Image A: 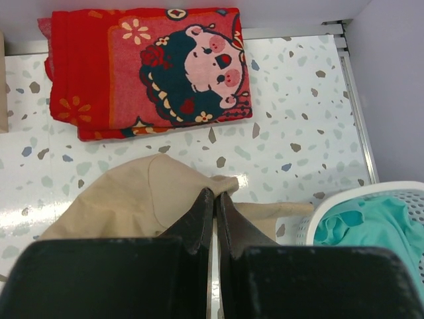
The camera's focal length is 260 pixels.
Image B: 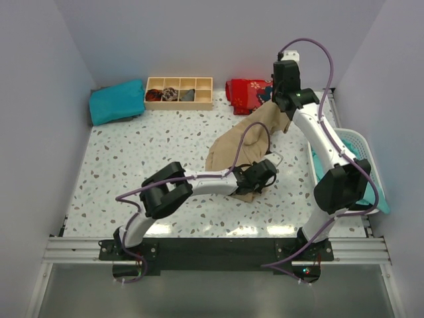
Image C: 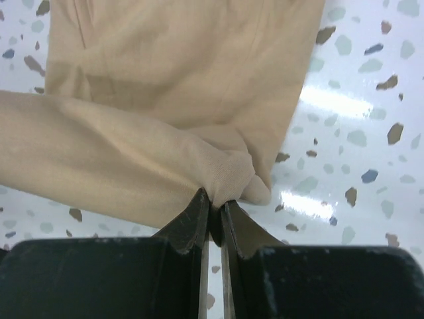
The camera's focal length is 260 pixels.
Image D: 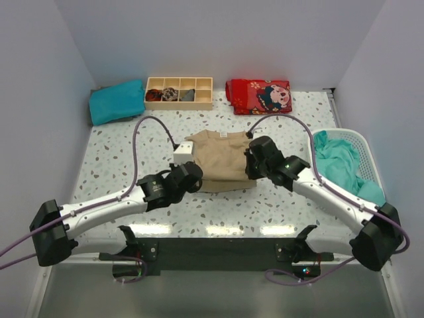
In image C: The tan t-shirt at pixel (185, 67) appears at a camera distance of 255 millimeters.
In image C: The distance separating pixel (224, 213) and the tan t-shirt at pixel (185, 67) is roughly 187 millimeters.
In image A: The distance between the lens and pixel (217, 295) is 110 millimeters.
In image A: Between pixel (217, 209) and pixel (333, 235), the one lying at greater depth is pixel (333, 235).
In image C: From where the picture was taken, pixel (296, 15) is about 235 millimeters away.
